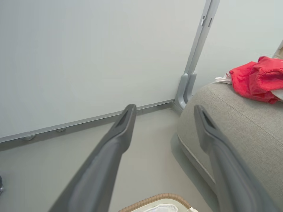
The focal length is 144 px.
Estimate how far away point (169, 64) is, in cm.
65.3
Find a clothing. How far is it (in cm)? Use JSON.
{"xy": [275, 78], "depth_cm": 33.6}
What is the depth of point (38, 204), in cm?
37.7
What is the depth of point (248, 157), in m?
0.331
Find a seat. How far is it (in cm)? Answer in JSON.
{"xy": [267, 141], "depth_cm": 31.6}
